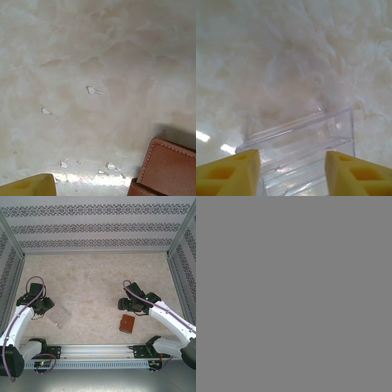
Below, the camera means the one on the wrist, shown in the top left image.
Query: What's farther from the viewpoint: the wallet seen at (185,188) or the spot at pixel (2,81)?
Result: spot at pixel (2,81)
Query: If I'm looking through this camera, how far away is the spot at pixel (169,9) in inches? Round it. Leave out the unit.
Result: 8
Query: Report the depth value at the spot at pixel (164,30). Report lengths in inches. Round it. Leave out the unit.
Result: 8
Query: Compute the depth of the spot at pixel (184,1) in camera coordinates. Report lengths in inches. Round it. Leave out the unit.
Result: 7
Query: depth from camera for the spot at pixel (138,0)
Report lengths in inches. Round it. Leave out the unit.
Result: 8
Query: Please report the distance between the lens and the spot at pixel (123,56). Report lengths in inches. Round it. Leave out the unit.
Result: 8
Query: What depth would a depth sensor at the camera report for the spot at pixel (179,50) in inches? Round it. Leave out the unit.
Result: 8
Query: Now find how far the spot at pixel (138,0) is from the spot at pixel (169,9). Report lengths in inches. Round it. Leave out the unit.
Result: 1
